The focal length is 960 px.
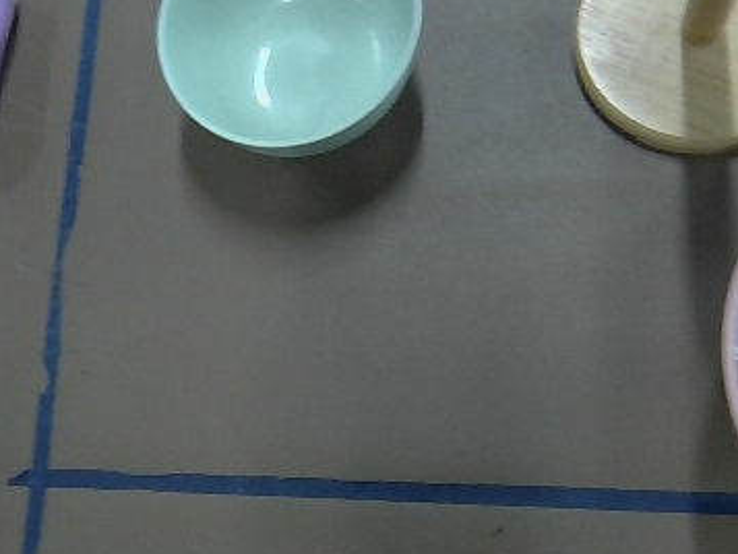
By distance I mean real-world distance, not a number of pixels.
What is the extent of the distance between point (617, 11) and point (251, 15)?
0.634ft

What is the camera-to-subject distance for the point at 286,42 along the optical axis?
1.761 feet

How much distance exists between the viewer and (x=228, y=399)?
0.49 metres

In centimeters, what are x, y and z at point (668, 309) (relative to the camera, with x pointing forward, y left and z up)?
(47.1, -14.6, -1.6)

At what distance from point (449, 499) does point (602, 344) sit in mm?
107

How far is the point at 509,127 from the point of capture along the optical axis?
512 millimetres

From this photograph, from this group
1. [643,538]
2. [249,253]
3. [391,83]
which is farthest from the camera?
[249,253]

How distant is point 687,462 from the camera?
44.8cm

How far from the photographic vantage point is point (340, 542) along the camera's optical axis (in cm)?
46.4

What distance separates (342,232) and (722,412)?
21.0cm

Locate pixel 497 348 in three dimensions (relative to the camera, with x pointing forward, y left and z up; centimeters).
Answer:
(47.9, -6.4, -3.6)

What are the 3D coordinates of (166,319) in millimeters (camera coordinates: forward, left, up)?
(513, 109, -23)

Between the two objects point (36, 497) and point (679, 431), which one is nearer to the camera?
point (679, 431)

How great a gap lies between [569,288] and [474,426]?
3.32 inches

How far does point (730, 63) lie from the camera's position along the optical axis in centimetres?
49.2

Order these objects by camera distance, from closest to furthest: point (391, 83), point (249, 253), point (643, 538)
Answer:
point (643, 538) → point (391, 83) → point (249, 253)

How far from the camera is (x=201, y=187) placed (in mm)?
532

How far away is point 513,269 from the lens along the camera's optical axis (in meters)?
0.49

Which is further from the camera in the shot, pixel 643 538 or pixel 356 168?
pixel 356 168

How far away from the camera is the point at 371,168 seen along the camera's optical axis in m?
0.52

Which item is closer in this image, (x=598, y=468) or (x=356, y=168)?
(x=598, y=468)

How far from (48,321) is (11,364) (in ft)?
0.10

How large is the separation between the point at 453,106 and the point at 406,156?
0.04m
